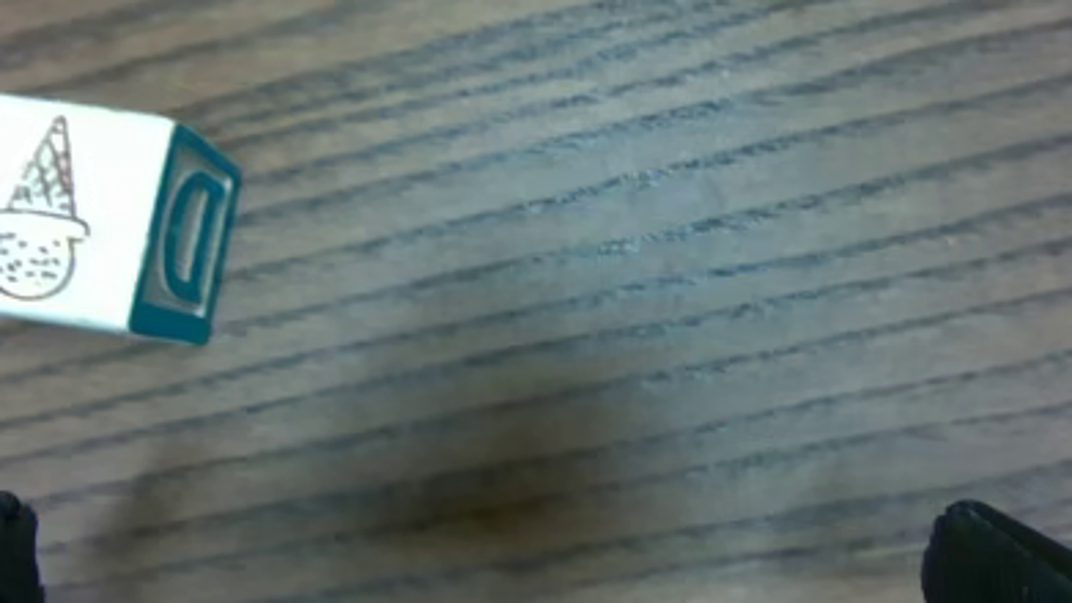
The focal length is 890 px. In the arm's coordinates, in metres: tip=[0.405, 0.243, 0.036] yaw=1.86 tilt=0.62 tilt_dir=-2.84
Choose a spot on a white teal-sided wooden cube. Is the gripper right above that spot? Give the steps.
White teal-sided wooden cube: at (72, 220)
Where the gripper would land: (505, 500)
Offset right in the image ≈ -0.058 m
Offset up in the image ≈ 0.038 m
Image right, in the arm's axes = (cos(yaw), sin(yaw)) = (cos(1.86), sin(1.86)) = (-0.285, 0.958)
Image up, in the arm's axes = (-sin(yaw), cos(yaw)) = (-0.958, -0.285)
Move = offset right × image right + offset up × image up = -0.058 × (-0.285, 0.958) + 0.038 × (-0.958, -0.285) = (-0.020, -0.066) m
New position = tip + move = (0.405, 0.243) + (-0.020, -0.066) = (0.385, 0.177) m
Distance to move = √((-0.020)² + (-0.066)²) = 0.069 m
Lined up (within 0.02 m)? 0.069 ≥ 0.02, so no
